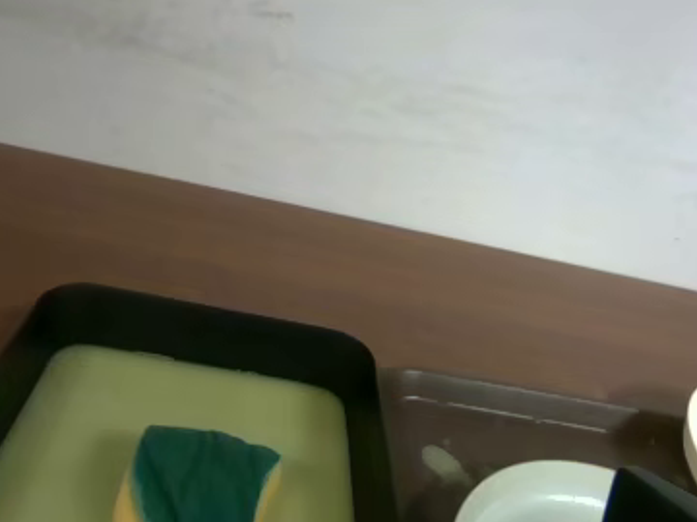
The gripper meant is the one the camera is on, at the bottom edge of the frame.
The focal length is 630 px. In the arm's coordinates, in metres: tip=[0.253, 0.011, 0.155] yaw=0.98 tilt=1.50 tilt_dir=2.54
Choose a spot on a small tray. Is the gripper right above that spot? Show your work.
Small tray: pixel (473, 426)
Going straight down, the gripper lands: below the picture
Gap right in the picture: about 0.148 m
Gap up in the picture: about 0.230 m
Picture right, in the arm's axes = (cos(yaw), sin(yaw)) = (cos(0.98), sin(0.98)) = (0.557, 0.830)
Picture up, in the arm's axes = (-sin(yaw), cos(yaw)) = (-0.830, 0.557)
Move = gap right * picture right + gap up * picture up = 0.148 * (0.557, 0.830) + 0.230 * (-0.830, 0.557) = (-0.108, 0.251) m
New position = tip + move = (0.253, 0.011) + (-0.108, 0.251) = (0.145, 0.262) m
Distance to move = sqrt((-0.108)^2 + 0.251^2) = 0.273 m
Lined up (within 0.02 m)? 0.273 >= 0.02, so no
